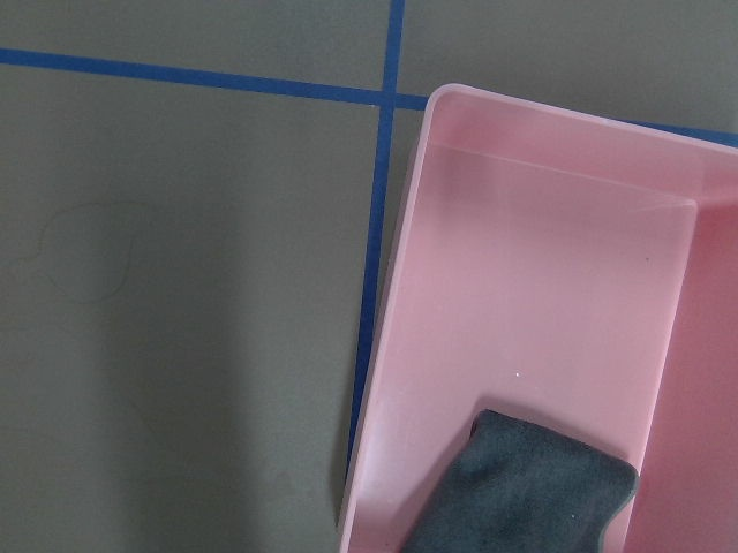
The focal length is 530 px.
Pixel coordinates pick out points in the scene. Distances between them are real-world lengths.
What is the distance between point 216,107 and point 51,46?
0.380 feet

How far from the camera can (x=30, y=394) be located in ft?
1.223

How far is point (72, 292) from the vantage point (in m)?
0.371

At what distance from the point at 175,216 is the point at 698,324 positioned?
381 millimetres

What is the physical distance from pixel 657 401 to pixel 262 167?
1.129 ft

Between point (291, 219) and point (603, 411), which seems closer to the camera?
point (291, 219)

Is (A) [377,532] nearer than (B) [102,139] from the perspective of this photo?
No

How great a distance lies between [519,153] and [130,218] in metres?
0.274

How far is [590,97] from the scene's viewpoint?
39.1 centimetres

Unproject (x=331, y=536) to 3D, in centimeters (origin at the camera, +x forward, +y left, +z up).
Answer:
(39.6, 2.9, -19.5)

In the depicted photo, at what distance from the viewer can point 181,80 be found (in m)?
0.367

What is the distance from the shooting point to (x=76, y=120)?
363 millimetres

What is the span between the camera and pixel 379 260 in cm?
38.7

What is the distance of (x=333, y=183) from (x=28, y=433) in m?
0.279

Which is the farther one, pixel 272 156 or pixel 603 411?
pixel 603 411

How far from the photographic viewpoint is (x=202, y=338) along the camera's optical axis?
0.380 metres

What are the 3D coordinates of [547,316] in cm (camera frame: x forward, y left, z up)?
(39.7, -13.2, -3.1)

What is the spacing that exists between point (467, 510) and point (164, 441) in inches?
8.73

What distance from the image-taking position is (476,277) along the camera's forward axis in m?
0.391

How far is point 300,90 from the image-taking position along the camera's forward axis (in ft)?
1.227

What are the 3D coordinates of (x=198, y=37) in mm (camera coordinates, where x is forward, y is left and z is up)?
(366, 118, 163)
